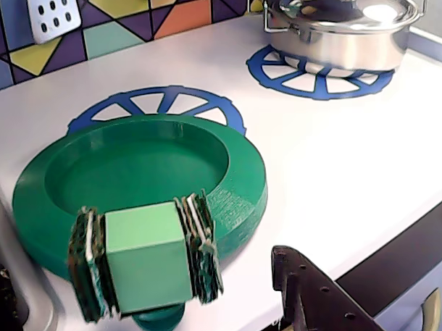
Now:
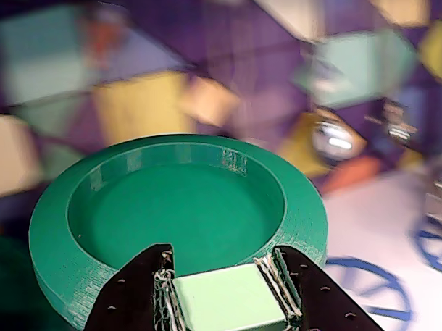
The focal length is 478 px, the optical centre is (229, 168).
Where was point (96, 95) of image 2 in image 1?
out of view
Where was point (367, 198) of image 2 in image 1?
[202, 42]
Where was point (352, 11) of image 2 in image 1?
out of view
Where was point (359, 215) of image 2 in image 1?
[191, 55]
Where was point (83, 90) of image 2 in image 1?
out of view
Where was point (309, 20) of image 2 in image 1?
out of view
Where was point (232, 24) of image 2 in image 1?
out of view
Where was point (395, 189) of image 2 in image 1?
[235, 33]
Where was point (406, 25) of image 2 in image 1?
out of view
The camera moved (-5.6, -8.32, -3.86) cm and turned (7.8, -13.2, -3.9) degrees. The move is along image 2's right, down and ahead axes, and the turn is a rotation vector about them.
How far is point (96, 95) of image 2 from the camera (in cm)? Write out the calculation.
Same point in image 1: out of view, so can't triangulate
Depth ≈ 34.8 cm
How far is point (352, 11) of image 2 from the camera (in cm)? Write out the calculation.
Same point in image 1: out of view, so can't triangulate
Depth ≈ 40.1 cm
